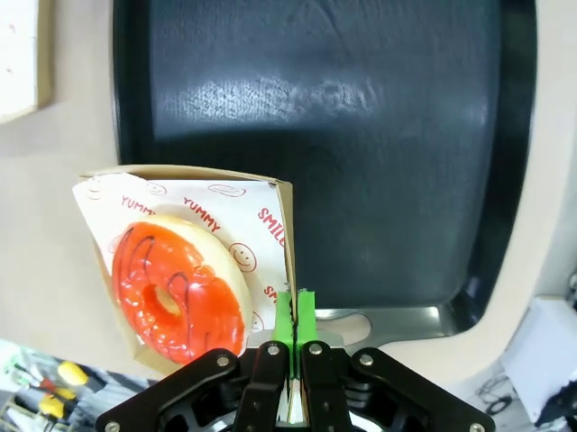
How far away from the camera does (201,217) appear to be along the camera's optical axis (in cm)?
15.1

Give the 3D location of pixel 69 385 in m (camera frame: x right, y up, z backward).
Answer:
(-0.527, -0.389, -0.588)

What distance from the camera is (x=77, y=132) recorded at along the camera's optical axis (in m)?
0.22

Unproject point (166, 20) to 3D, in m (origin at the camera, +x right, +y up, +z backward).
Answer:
(-0.084, 0.139, -0.182)

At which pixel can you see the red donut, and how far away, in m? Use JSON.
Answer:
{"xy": [176, 288], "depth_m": 0.152}

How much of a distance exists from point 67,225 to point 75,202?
0.095 feet

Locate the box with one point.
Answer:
[287,234]

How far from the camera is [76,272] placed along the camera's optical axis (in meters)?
0.28

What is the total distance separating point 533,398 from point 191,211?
1.84 meters

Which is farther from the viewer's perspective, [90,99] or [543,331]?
[543,331]

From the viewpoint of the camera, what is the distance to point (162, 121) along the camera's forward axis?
21.1 centimetres

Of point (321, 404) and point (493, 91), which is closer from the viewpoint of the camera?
point (321, 404)

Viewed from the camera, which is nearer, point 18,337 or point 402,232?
point 402,232

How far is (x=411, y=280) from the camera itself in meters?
0.26

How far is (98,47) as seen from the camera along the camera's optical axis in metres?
0.19

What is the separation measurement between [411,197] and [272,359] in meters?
0.18

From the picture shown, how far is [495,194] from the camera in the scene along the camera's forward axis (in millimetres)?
219

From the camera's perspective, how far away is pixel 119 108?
0.610ft

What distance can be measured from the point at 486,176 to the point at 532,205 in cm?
6.7
